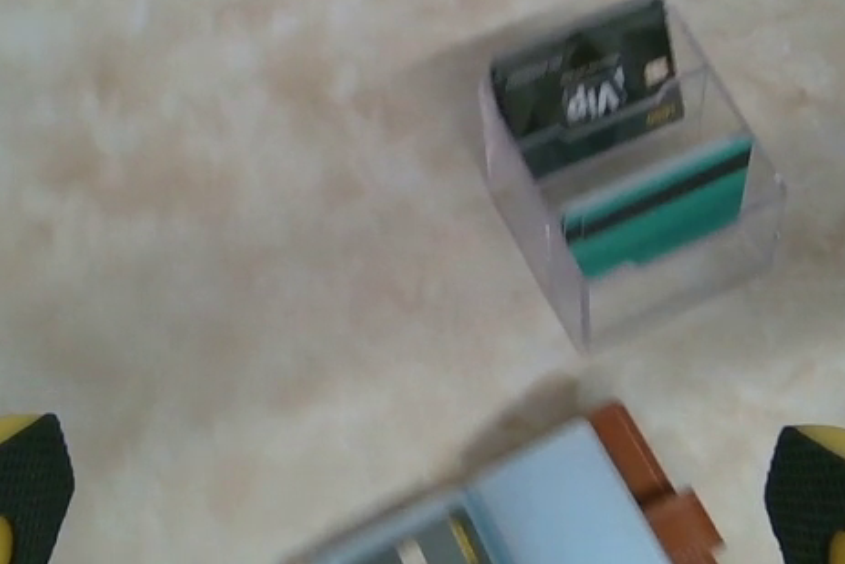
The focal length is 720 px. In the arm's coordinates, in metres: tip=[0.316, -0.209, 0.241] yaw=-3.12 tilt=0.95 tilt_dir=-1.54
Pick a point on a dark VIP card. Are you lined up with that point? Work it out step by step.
Dark VIP card: pixel (566, 92)
Where the gripper would land if it went straight down: (419, 541)
Error right in the image ≈ 0.065 m
Error up in the image ≈ 0.180 m
Image right, in the arm's axes = (cos(yaw), sin(yaw)) = (cos(-3.12), sin(-3.12)) = (-1.000, -0.022)
Image up, in the arm's axes = (-sin(yaw), cos(yaw)) = (0.022, -1.000)
Move = error right * image right + error up * image up = 0.065 * (-1.000, -0.022) + 0.180 * (0.022, -1.000) = (-0.061, -0.181) m
New position = tip + move = (0.316, -0.209) + (-0.061, -0.181) = (0.255, -0.390) m
Distance to move = sqrt((-0.061)^2 + (-0.181)^2) = 0.191 m
Lined up (within 0.02 m)? 0.191 >= 0.02, so no
